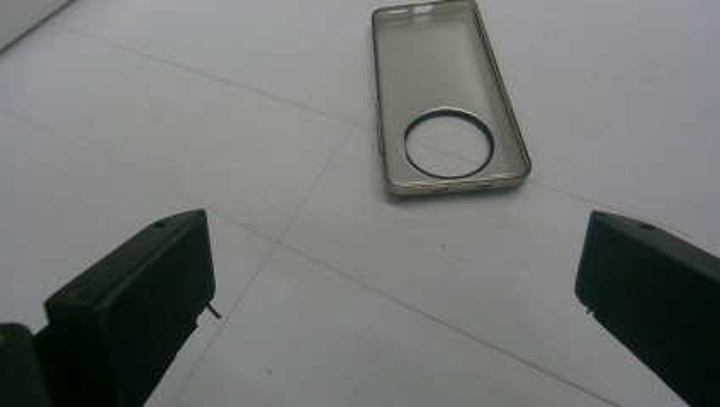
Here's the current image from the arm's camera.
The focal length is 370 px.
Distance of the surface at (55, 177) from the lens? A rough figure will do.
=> Roughly 10 inches
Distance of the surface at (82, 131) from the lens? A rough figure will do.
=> Roughly 11 inches
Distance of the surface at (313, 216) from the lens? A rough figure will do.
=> Roughly 8 inches
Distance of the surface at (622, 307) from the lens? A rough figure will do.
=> Roughly 3 inches
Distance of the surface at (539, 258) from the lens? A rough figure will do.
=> Roughly 7 inches
